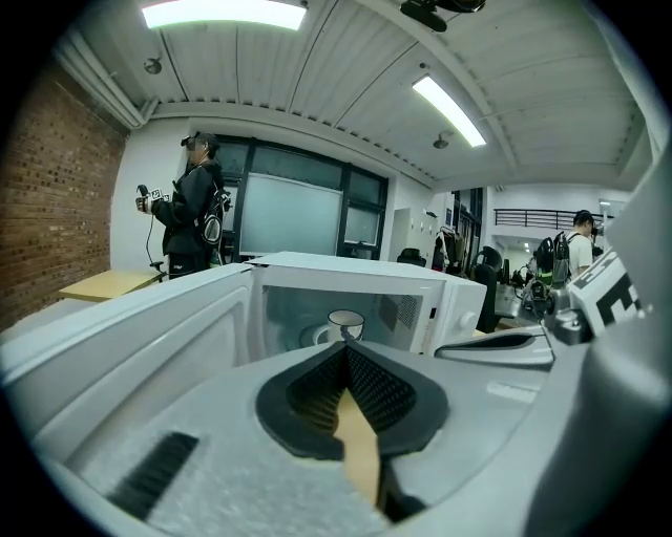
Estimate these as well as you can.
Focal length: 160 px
Between point (361, 170) and point (235, 298), what's closest to the camera?
(a) point (361, 170)
(b) point (235, 298)
b
For this image, determine the depth of point (378, 214).
(a) 2.9 meters
(b) 9.7 meters
(c) 5.3 meters
(d) 1.6 meters
a
I want to know how far point (427, 202) is from point (373, 251).
(a) 1.0 meters
(b) 1.7 meters
b
Calculate the distance from point (348, 265) to point (482, 304).
(a) 0.5 meters
(b) 0.3 meters
(c) 1.4 meters
(d) 0.8 meters
b
